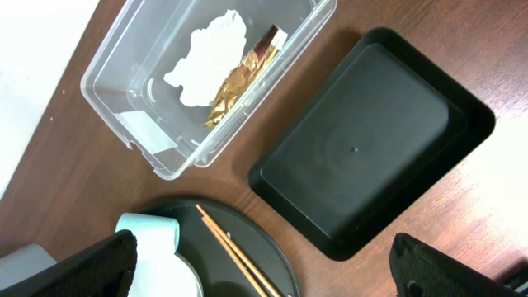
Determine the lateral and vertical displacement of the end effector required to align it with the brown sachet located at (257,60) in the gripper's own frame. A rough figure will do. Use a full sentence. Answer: It's 1 cm to the left and 3 cm up in the gripper's frame.
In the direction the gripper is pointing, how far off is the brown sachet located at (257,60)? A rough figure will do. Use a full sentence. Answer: The approach depth from the fingertips to the brown sachet located at (257,60) is about 31 cm.
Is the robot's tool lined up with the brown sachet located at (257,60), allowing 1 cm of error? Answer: No
